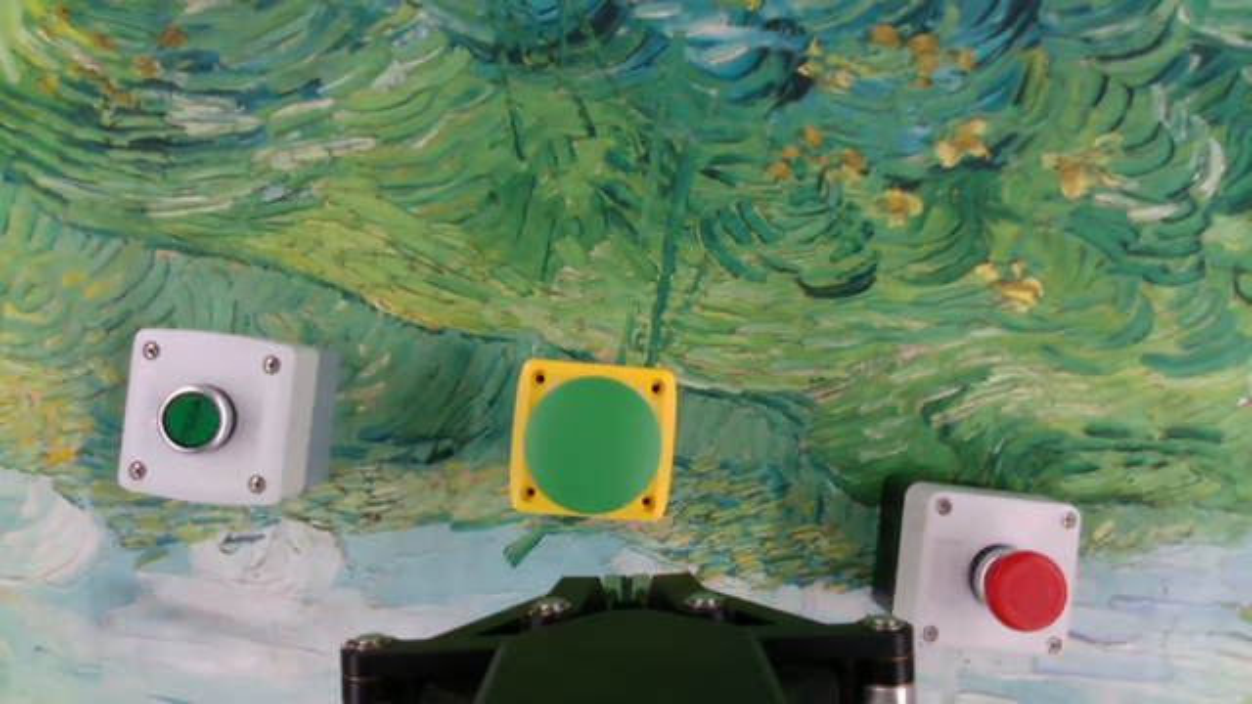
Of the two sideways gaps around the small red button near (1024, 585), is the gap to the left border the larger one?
yes

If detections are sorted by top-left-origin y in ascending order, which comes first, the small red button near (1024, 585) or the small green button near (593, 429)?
the small green button

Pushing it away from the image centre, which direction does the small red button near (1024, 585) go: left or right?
right

